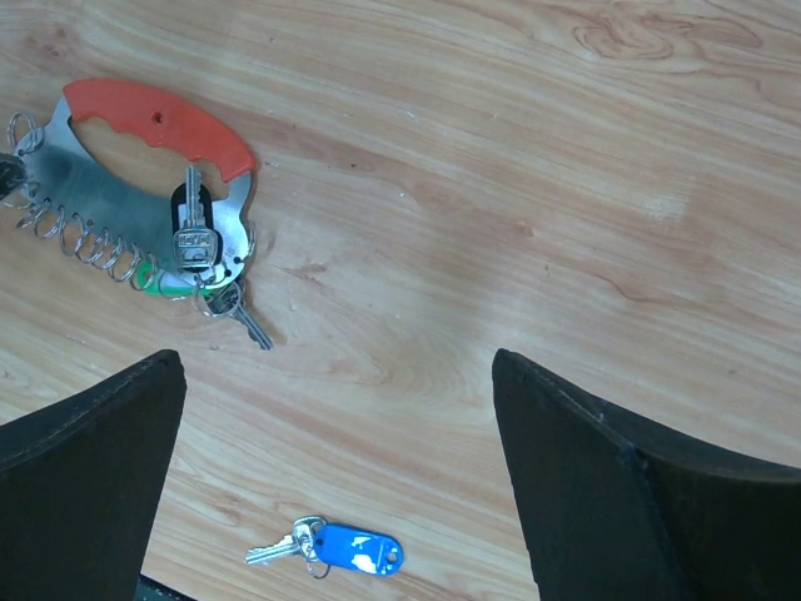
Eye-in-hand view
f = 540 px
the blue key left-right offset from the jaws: Right by 0.6 inches.
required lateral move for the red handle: Left.
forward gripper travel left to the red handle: 7.2 inches.
